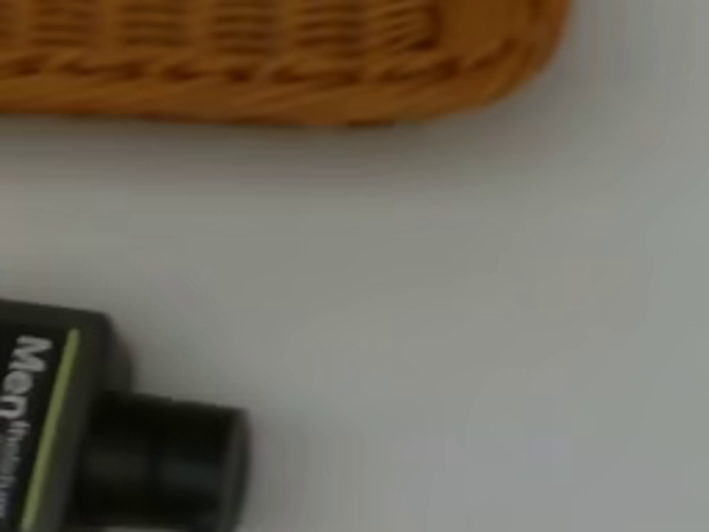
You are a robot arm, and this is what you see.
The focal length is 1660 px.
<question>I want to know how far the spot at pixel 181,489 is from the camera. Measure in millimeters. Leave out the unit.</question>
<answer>389</answer>
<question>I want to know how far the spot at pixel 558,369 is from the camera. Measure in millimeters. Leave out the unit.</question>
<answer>431</answer>
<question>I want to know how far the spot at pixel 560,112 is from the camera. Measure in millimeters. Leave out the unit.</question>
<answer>462</answer>
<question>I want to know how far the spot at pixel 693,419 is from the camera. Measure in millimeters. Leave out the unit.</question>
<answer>425</answer>
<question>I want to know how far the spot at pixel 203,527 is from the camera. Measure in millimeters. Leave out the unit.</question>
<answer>393</answer>
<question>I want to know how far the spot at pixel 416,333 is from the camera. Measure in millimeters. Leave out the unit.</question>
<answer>436</answer>
